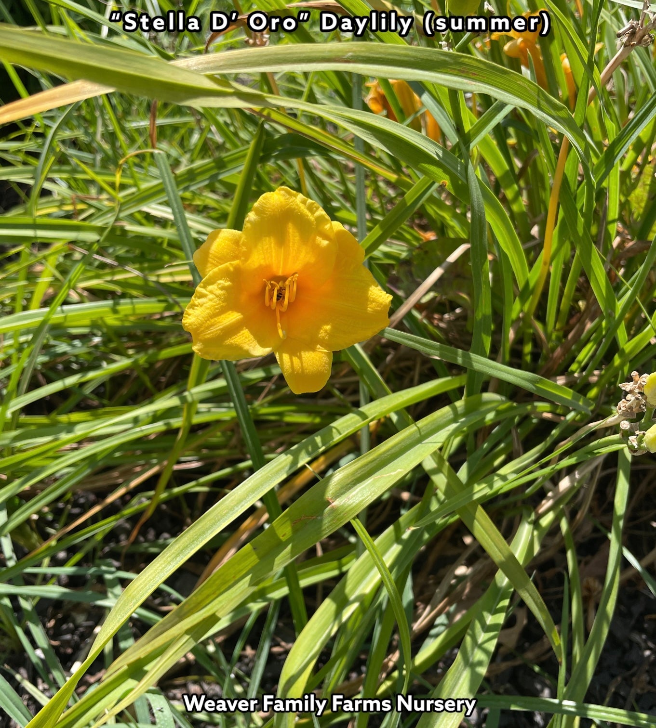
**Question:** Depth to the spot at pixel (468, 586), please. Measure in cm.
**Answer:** 35.5 centimeters

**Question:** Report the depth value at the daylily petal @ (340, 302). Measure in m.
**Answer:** 0.287 meters

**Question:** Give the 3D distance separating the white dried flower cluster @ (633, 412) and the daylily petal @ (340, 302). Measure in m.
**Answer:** 0.100 meters

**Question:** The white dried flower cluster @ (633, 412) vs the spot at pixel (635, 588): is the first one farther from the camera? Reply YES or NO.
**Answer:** NO

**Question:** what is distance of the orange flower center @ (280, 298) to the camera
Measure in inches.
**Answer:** 11.9 inches

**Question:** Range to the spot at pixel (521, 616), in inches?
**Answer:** 14.2 inches

